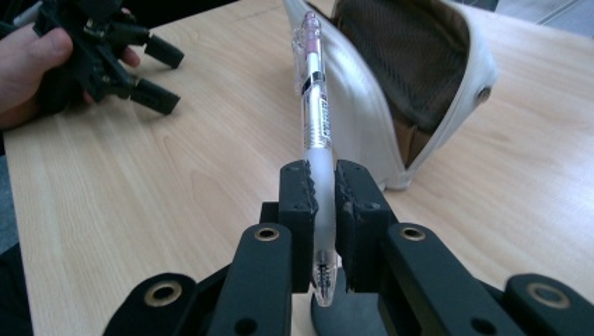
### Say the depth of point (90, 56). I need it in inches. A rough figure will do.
It's roughly 10 inches from the lens.

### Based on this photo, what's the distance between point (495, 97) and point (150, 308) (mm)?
About 344 millimetres.

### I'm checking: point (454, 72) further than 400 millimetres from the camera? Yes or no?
no

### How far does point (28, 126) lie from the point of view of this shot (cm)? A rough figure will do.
Depth: 31 centimetres.

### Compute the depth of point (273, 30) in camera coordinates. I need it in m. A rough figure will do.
About 0.44 metres from the camera.

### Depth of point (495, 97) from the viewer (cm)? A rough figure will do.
Roughly 30 centimetres.

